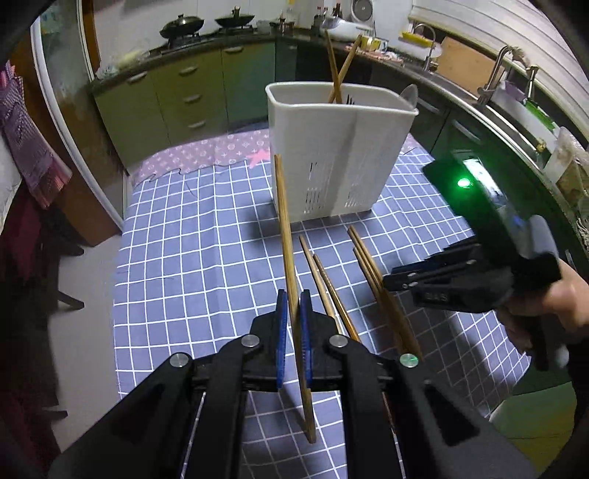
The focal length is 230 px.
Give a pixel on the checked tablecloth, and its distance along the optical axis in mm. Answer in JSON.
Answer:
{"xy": [191, 236], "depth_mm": 269}

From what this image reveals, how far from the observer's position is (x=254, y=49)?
3.672 ft

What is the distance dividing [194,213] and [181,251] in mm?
60

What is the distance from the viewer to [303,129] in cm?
17.0

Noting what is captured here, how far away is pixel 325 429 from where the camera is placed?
0.16 meters

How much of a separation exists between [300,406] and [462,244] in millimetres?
220

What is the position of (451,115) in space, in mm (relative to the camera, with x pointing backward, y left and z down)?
(-555, -561, -444)

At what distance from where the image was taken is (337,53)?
816mm

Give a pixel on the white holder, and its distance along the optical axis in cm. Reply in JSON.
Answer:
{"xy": [331, 155], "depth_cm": 20.1}

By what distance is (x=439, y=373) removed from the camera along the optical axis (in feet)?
0.60

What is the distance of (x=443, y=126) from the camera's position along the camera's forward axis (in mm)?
614

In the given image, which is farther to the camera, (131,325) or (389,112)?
(131,325)

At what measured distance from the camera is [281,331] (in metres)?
0.09

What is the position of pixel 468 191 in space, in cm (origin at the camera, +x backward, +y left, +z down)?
(-10.4, -10.7, -3.1)

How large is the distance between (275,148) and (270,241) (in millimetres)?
114

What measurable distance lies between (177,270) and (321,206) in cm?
18.9

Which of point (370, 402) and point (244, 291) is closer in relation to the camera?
point (370, 402)

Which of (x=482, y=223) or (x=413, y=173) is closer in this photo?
(x=482, y=223)

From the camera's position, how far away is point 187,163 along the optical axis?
1.145 feet
